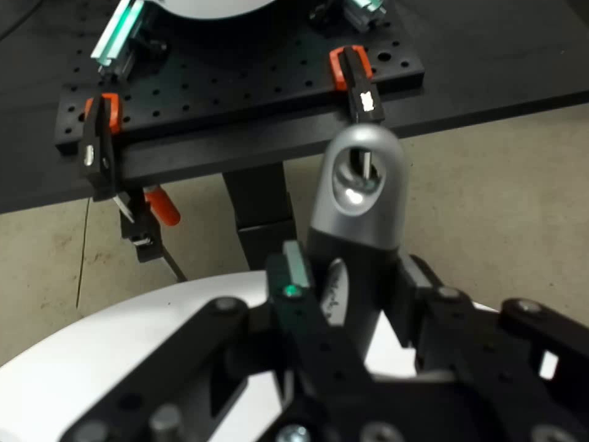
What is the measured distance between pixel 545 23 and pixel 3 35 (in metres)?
0.51

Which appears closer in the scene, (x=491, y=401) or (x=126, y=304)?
(x=491, y=401)

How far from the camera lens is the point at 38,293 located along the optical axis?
129.8 centimetres

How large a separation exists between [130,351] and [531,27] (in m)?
0.47

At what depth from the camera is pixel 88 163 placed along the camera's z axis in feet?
0.97

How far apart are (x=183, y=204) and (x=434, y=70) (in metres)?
1.12

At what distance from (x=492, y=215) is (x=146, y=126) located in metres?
1.20

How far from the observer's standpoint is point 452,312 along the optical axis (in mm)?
124

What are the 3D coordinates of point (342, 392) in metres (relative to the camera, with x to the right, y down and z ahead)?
(0.009, 0.032, 0.084)

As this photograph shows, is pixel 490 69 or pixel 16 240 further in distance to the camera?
pixel 16 240

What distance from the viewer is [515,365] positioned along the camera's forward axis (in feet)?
0.32

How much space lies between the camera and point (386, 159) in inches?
5.74

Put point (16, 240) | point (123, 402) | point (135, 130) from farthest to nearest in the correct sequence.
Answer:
point (16, 240) → point (135, 130) → point (123, 402)

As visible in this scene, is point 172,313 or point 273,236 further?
point 273,236

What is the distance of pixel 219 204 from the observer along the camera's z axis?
4.531 ft

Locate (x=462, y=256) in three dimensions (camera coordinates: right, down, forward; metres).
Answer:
(0.459, 0.097, 1.277)

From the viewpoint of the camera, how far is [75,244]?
1362mm

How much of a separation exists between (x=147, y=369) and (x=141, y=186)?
0.28 m

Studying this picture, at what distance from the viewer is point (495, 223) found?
132.5 centimetres

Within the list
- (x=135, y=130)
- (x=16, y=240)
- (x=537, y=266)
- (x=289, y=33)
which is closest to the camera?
(x=135, y=130)

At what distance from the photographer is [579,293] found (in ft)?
3.93

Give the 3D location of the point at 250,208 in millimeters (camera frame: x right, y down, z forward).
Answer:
(-56, -16, 566)
